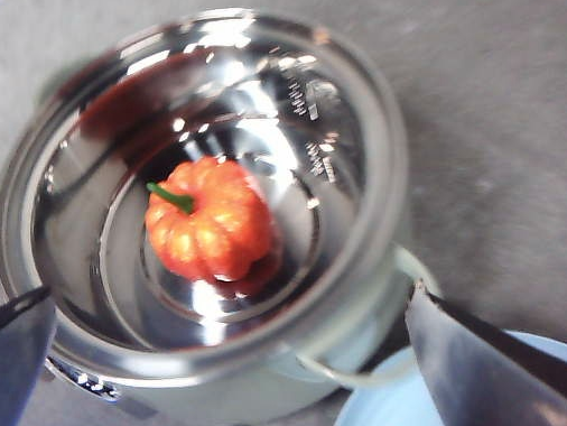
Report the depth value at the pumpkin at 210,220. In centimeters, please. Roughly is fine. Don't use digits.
Twenty-nine centimetres.
